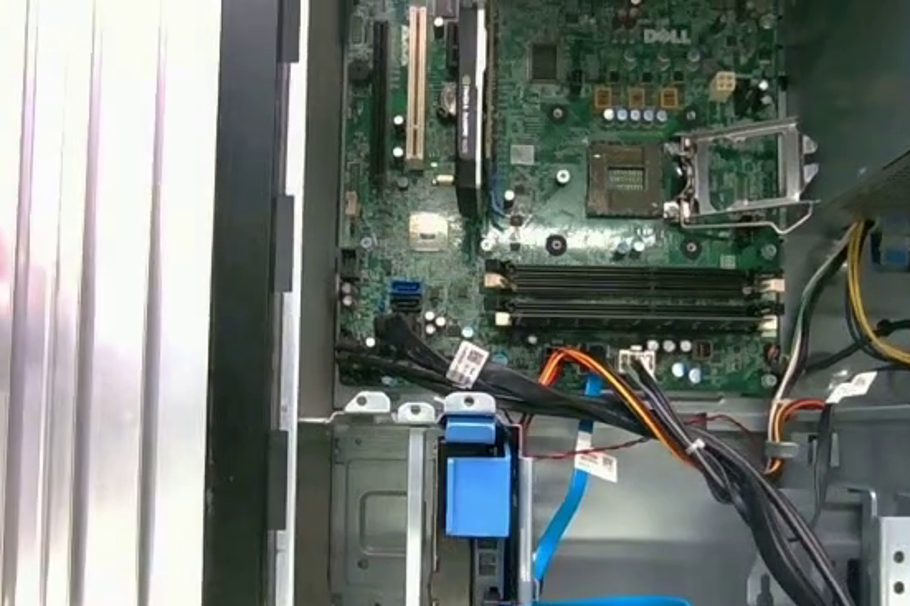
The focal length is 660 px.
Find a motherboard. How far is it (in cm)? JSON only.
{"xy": [524, 213], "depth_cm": 36.4}
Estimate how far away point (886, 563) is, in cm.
21.2
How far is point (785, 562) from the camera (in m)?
0.254
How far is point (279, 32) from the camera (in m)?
0.209
